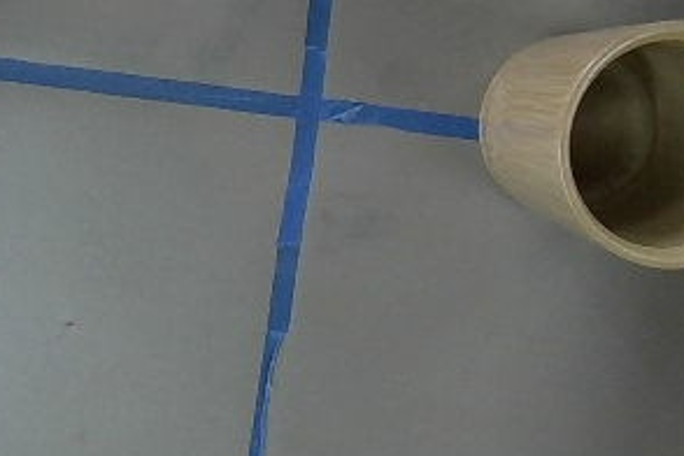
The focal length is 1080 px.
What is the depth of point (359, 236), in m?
0.485
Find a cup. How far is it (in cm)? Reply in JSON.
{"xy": [650, 133], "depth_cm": 46.9}
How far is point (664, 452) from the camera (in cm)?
50.2
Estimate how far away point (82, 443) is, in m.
0.490
